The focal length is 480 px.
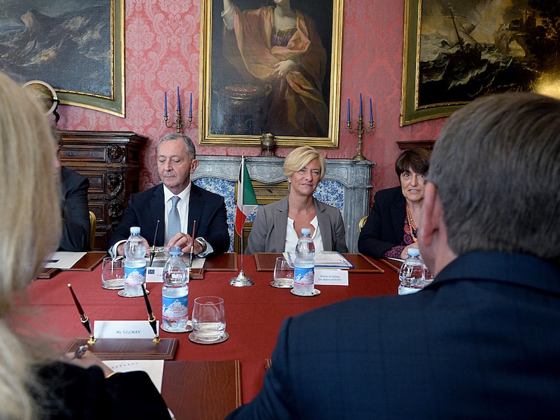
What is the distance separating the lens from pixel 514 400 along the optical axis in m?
0.70

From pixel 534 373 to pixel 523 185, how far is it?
0.30m

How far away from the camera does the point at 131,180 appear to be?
5013 mm

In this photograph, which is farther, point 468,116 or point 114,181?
point 114,181

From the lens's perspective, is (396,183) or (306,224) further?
(396,183)

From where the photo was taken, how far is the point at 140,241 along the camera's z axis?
2.48 m

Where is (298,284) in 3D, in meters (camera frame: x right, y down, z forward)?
(0.08, 0.32, 2.09)

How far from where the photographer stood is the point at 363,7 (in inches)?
219

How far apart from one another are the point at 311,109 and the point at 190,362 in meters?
4.54

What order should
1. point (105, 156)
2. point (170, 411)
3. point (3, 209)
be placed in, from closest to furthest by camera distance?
point (3, 209), point (170, 411), point (105, 156)

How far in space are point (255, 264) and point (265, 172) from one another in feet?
9.09

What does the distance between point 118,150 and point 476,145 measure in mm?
4308

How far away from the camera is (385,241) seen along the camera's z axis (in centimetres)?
330

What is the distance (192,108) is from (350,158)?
1905 mm

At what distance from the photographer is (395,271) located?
2.63m

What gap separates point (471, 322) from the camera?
2.39 ft

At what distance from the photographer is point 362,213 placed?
18.0ft

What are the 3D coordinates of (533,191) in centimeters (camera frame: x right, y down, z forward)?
(42, -3, 81)

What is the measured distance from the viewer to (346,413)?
0.74 meters

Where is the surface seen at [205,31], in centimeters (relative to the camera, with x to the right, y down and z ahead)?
(-82, -197, 529)

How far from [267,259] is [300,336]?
2.01m

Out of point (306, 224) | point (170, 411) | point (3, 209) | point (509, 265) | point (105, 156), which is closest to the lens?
point (3, 209)

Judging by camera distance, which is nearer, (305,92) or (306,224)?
(306,224)
